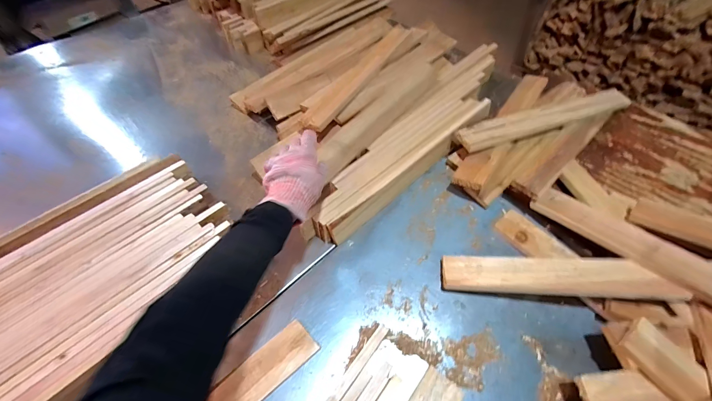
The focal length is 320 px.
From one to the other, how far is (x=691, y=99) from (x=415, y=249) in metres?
1.802

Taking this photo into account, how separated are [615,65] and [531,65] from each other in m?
0.415

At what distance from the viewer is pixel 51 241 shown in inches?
21.18

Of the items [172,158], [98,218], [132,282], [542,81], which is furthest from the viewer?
[542,81]

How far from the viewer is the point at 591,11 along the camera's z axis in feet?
5.115

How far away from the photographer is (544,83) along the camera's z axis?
848mm

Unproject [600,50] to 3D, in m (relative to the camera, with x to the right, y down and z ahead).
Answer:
(1.265, -0.775, 1.643)

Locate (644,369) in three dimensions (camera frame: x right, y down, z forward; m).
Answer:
(0.384, 0.225, 0.423)

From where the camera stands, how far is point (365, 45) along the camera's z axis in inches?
36.58

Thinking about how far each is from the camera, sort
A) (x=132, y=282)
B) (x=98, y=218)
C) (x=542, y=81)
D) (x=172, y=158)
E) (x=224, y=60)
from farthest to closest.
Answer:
1. (x=224, y=60)
2. (x=542, y=81)
3. (x=172, y=158)
4. (x=98, y=218)
5. (x=132, y=282)

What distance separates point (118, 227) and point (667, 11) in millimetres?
2150

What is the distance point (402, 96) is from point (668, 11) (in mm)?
1521

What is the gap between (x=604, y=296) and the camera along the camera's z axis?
0.500m

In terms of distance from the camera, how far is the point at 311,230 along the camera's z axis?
0.605 meters

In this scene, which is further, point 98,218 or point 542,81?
point 542,81

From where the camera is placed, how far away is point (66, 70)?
1027 mm

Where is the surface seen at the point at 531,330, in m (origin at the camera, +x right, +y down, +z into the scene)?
(0.287, 0.213, 0.519)

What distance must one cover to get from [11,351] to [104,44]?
953mm

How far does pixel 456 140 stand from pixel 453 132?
0.063ft

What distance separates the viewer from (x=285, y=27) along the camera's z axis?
1.001 meters

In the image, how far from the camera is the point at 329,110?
69.7 centimetres

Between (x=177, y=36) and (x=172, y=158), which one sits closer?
(x=172, y=158)

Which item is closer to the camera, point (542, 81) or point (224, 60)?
point (542, 81)
